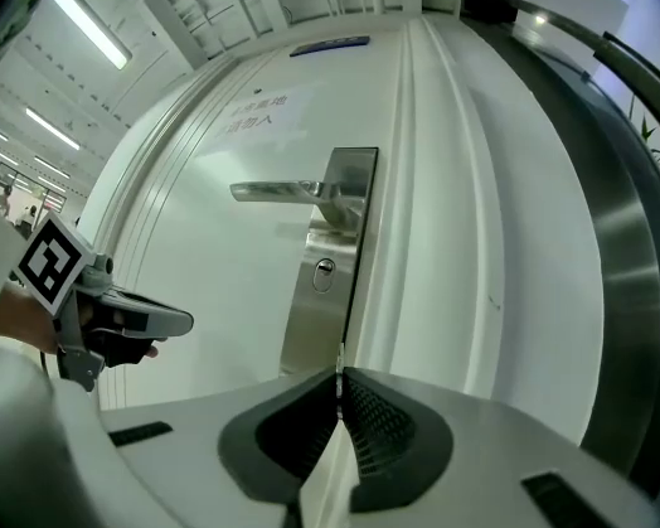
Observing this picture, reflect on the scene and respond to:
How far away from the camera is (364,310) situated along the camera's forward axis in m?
0.20

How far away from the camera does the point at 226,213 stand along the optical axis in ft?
1.02

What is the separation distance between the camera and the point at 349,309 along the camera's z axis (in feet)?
0.67

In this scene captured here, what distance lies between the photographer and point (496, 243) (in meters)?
0.14

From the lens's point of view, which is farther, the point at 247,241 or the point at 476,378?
the point at 247,241

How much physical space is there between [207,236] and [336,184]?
23.8 centimetres

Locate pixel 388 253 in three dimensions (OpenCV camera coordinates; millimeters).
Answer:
(59, -11, 186)

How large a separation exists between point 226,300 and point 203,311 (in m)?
0.05

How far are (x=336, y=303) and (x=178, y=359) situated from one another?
293mm

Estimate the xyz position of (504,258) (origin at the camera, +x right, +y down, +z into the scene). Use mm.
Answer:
(166, -8, 142)

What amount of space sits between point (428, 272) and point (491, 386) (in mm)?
117

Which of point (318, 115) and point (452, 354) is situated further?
point (318, 115)

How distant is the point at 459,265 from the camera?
0.15m

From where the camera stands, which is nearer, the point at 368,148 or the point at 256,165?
the point at 368,148

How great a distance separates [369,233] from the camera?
0.23 meters

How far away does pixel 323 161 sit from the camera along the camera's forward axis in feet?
0.95

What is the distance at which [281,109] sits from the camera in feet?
1.24

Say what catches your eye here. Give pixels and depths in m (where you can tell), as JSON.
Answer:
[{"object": "thin key", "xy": [339, 361]}, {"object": "keyhole", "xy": [324, 270], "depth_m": 0.224}, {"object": "handle", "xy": [282, 192], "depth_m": 0.197}]
